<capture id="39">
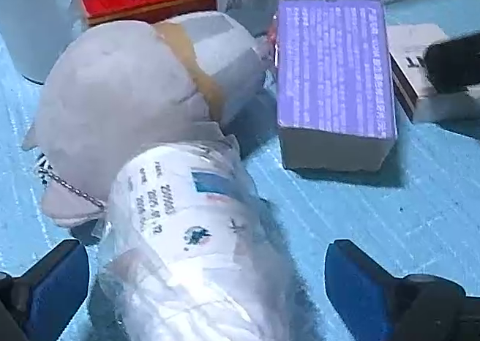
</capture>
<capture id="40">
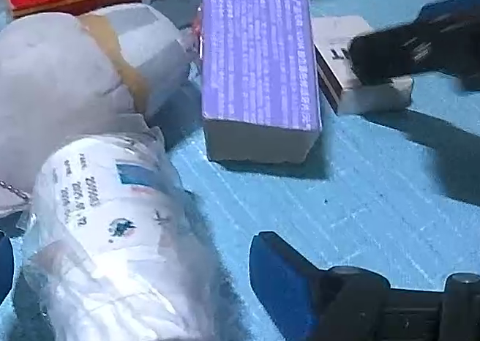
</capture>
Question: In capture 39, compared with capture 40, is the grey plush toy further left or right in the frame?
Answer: right

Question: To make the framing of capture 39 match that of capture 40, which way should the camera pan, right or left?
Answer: right

